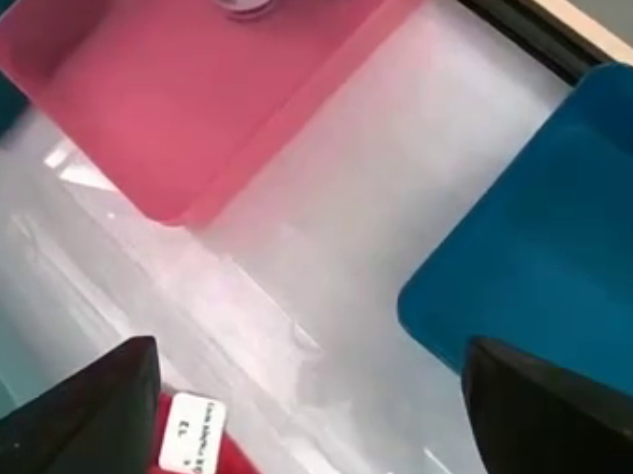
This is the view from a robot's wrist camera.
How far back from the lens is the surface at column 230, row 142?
42.3 centimeters
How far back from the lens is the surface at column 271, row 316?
40.0 centimeters
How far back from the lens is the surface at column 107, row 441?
7.6 centimeters
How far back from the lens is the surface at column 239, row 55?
43.4 centimeters
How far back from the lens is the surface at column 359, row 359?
39.0 centimeters
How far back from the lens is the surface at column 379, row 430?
38.0 centimeters
